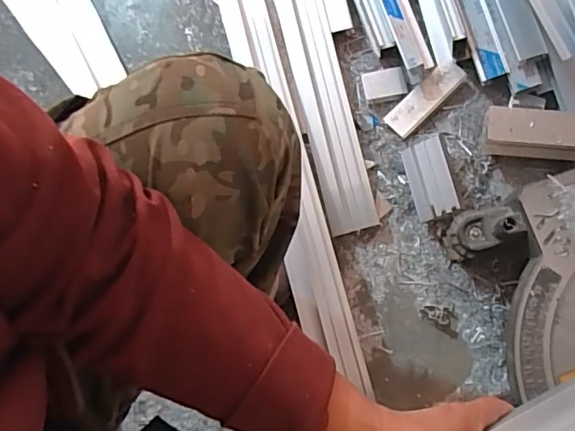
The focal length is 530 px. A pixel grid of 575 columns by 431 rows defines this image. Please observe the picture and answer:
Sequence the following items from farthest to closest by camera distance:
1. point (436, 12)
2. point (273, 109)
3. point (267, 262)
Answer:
1. point (436, 12)
2. point (267, 262)
3. point (273, 109)

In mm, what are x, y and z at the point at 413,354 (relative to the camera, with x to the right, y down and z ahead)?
(176, 193, 730)

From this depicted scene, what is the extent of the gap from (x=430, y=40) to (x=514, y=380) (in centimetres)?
52.9

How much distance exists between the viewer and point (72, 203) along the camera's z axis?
302 mm

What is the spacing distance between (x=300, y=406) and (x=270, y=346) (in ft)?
0.14

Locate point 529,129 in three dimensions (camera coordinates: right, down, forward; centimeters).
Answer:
(31.7, -11.4, 64.9)

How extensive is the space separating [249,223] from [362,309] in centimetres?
39.3

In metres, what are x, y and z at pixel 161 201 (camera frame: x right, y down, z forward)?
(-0.073, -0.009, 0.350)

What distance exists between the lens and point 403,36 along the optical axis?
0.72 meters

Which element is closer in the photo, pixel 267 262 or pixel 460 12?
pixel 267 262

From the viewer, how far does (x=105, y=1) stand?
0.90 m

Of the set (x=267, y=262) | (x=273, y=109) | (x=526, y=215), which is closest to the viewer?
(x=273, y=109)

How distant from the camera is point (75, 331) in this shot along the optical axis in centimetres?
34.0

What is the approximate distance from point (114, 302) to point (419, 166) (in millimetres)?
505

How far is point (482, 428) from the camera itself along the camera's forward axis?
38.8 centimetres

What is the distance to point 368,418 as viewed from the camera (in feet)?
1.15

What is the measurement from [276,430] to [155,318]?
10.5cm

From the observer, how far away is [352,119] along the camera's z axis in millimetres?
791

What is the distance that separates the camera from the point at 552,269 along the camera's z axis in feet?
1.89

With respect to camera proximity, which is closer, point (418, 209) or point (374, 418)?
point (374, 418)

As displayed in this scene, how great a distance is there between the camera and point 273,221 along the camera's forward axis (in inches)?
17.55

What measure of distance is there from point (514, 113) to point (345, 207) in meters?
0.27

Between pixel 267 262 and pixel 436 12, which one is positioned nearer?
pixel 267 262
